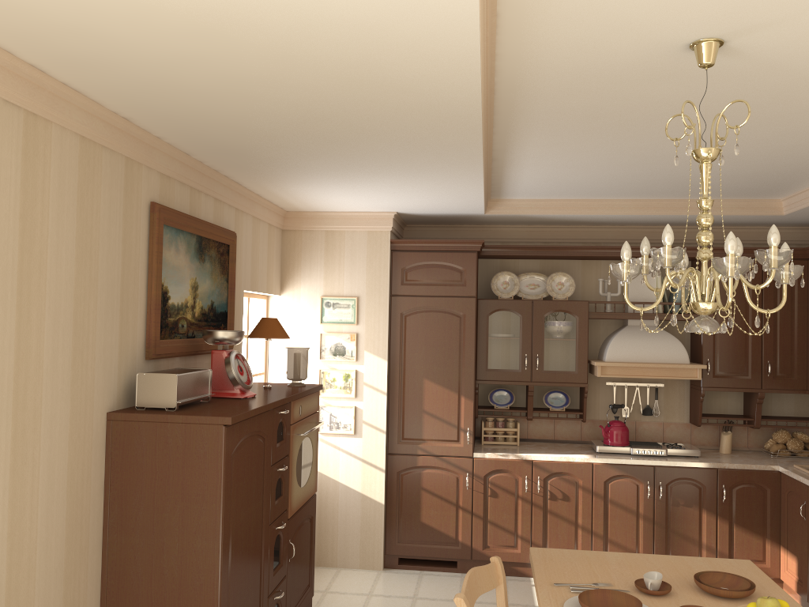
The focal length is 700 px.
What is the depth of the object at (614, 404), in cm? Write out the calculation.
Opposite edges: (613, 385), (614, 414)
Physical size ≈ 22.5 cm
Apparent size = √((614 - 613)² + (414 - 385)²) = 29 px
Distance from the camera = focal length · physical size / apparent size = 700 · 22.5 / 29 = 543.1 cm
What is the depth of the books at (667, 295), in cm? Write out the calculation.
Opposite edges: (665, 277), (665, 313)
Physical size ≈ 27.1 cm
Apparent size = 313 - 277 = 36 px
Distance from the camera = focal length · physical size / apparent size = 700 · 27.1 / 36 = 526.9 cm
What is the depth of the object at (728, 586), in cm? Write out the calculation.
Opposite edges: (693, 578), (754, 590)
Physical size ≈ 22.4 cm
Apparent size = √((754 - 693)² + (590 - 578)²) = 62 px
Distance from the camera = focal length · physical size / apparent size = 700 · 22.4 / 62 = 252.9 cm
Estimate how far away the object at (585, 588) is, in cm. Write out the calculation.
Opposite edges: (569, 589), (628, 589)
Physical size ≈ 21.1 cm
Apparent size = 628 - 569 = 59 px
Distance from the camera = focal length · physical size / apparent size = 700 · 21.1 / 59 = 250.3 cm
